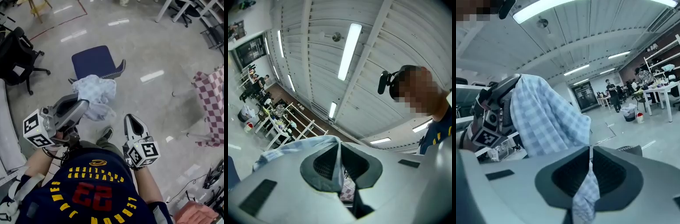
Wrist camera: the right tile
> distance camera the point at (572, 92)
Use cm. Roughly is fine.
516
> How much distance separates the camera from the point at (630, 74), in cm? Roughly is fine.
412
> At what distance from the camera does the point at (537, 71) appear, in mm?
3454
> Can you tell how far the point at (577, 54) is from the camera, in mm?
3051
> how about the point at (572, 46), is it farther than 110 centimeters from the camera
Yes
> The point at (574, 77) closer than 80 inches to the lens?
No
